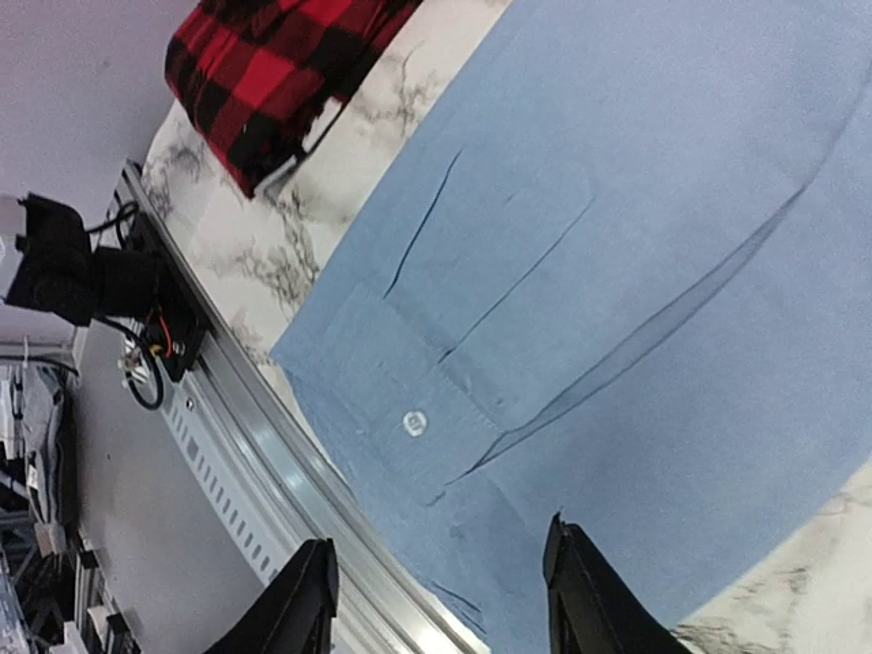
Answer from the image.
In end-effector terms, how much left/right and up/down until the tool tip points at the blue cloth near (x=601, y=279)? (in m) right 0.071 meters, up 0.024 meters
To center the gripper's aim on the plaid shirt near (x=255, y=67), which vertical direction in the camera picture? up
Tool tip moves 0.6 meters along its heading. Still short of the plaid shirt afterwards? no
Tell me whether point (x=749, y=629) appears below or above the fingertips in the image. below
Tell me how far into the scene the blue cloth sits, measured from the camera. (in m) 0.181 meters
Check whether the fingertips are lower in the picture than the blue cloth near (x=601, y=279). yes
